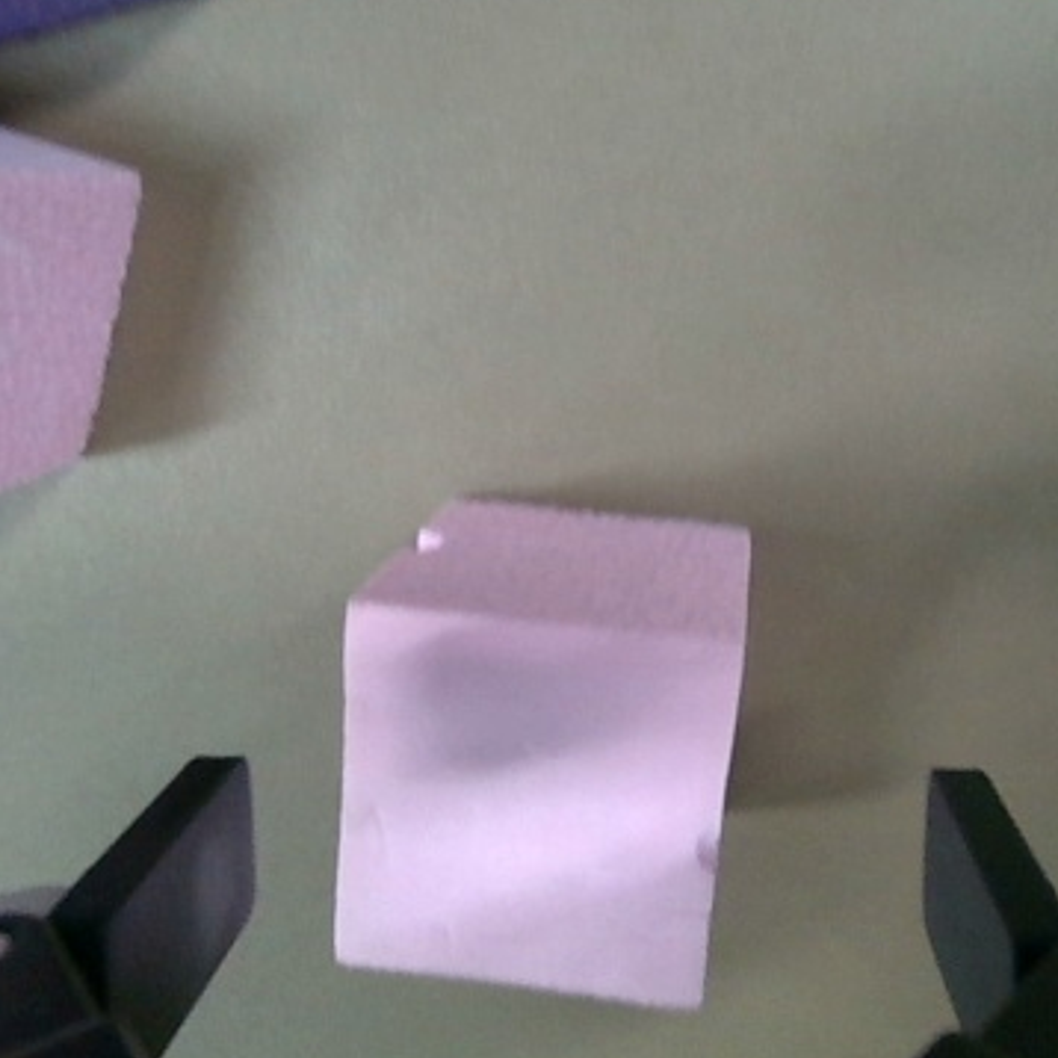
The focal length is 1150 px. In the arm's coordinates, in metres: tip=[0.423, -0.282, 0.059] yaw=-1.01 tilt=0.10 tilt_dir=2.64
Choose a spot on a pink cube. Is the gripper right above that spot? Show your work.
Pink cube: pixel (545, 752)
Spot straight below the gripper: (595, 811)
Offset right in the picture ≈ -0.007 m
Offset up in the picture ≈ 0.009 m
Picture right, in the arm's axes = (cos(yaw), sin(yaw)) = (cos(-1.01), sin(-1.01)) = (0.532, -0.847)
Picture up, in the arm's axes = (-sin(yaw), cos(yaw)) = (0.847, 0.532)
Move = offset right · picture right + offset up · picture up = -0.007 · (0.532, -0.847) + 0.009 · (0.847, 0.532) = (0.004, 0.011) m
Goal = tip + move = (0.423, -0.282) + (0.004, 0.011) = (0.427, -0.271) m
Length of the move = √(0.004² + 0.011²) = 0.012 m
Lined up (within 0.02 m)? 0.012 < 0.02, so yes
